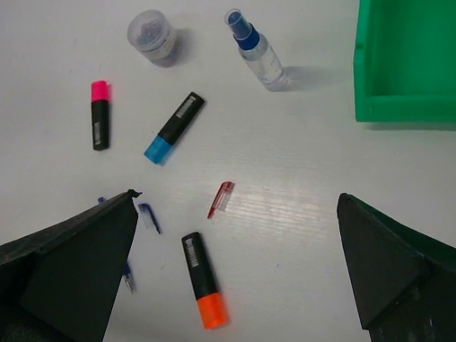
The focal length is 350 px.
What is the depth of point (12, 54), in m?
0.641
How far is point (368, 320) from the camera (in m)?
0.111
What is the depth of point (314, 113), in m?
0.403
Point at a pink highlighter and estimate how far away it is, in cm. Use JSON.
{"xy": [100, 90], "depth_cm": 51.7}
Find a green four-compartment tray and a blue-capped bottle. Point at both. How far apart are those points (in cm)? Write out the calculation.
Green four-compartment tray: at (442, 47), depth ~ 36.6 cm
Blue-capped bottle: at (256, 51), depth ~ 35.0 cm
Gap in the image plane ~ 19.6 cm
Depth gap = 36.6 - 35.0 = 1.6 cm
Distance = sqrt(gap in the image plane**2 + depth gap**2) = sqrt(19.6**2 + 1.6**2) = 19.7 cm
